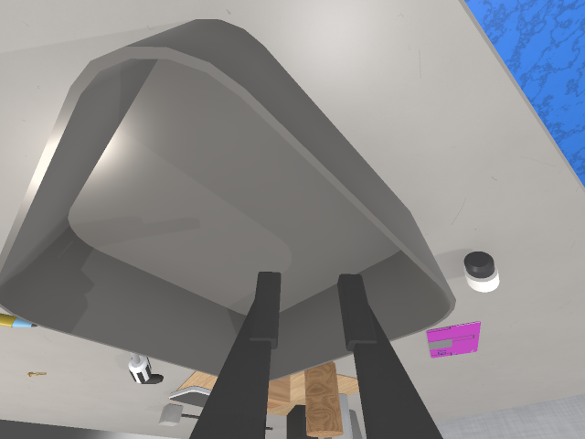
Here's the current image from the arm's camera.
In this picture, how far from the camera is the spot at pixel (304, 295)?
Around 0.233 m
What distance separates the bin at (208, 211) from the camera?
Around 0.166 m
Does the gap between the lens and the card at (453, 339) exceed 0.1 m?
Yes
Measure the cylinder at (323, 401) to the plug at (481, 272), straight line.
Around 0.233 m
Distance of the box at (297, 423) from the lens?
Around 0.465 m
From the camera's point of view, is the plug at (481, 272) more than 0.09 m away?
Yes
Please give distance of the screwdriver at (140, 368) from the card at (453, 339).
Around 0.372 m
Roughly how much farther back than the spot at pixel (324, 154) is the spot at pixel (547, 398)?
Around 0.381 m
